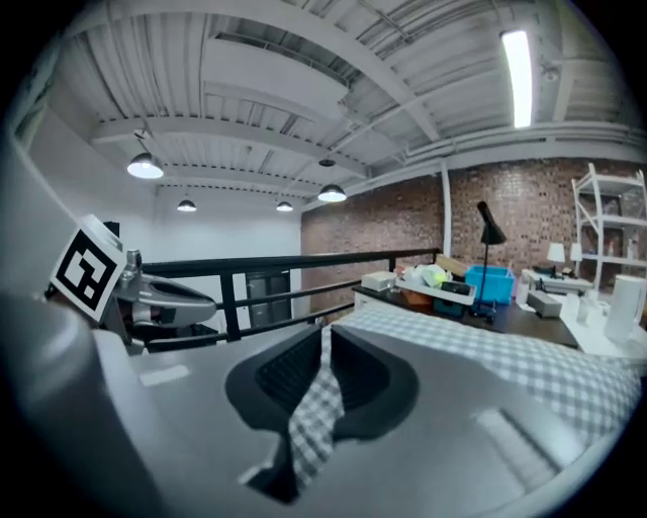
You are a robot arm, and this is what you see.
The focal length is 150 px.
Which object, the spot at (332, 207) or the spot at (459, 298), has more distance to the camera? Tell me briefly.

The spot at (332, 207), by depth.

Which object, the spot at (235, 199) or the spot at (358, 144), has more distance to the camera? Tell me briefly.

The spot at (235, 199), by depth.

Which object, the spot at (250, 270) or the spot at (253, 316), has more distance to the camera? Tell me briefly.

The spot at (253, 316), by depth.

Depth estimate for the spot at (336, 238), please. No need to be exact. Tell me briefly.

Around 4.8 m.

What's the as-the-crow-flies distance from the spot at (459, 298) to the spot at (358, 144)? No need to be exact. Tell me briefly.

Roughly 3.2 m in a straight line.

Judging from the image, how far is the spot at (253, 316) from the spot at (336, 238)? No need to be exact. Tell me briefly.

Around 4.7 m, point to point.

